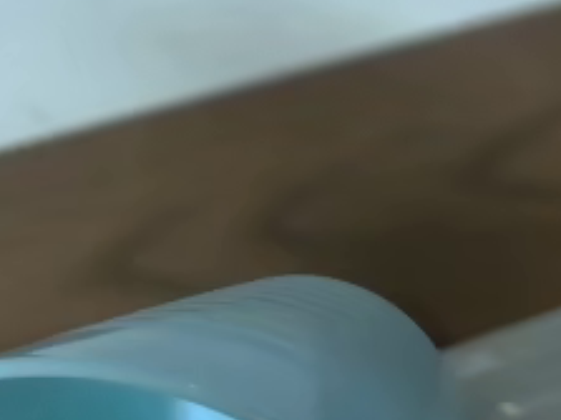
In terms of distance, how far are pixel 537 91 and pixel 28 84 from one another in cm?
27.6

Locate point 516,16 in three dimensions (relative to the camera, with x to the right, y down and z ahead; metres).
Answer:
(0.140, -0.116, 0.480)

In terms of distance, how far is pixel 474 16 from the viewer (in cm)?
47.5

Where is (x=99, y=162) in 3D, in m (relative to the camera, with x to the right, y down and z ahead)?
(-0.099, -0.026, 0.502)

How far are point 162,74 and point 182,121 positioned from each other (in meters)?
0.03

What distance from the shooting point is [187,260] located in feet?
1.48

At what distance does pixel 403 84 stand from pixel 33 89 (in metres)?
0.20

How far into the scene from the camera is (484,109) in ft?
1.49

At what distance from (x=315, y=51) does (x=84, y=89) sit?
0.13 m

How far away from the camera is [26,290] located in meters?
0.47

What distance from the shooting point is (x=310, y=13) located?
45.9cm

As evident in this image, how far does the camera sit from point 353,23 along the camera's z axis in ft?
1.54

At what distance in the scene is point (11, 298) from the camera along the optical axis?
46.8 cm

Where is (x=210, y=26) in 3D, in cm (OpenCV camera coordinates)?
(-3.4, -9.5, 45.9)

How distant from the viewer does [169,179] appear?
0.48m

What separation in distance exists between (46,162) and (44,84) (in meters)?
0.05

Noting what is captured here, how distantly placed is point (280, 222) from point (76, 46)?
13.7 cm

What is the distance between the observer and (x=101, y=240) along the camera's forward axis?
0.47 meters
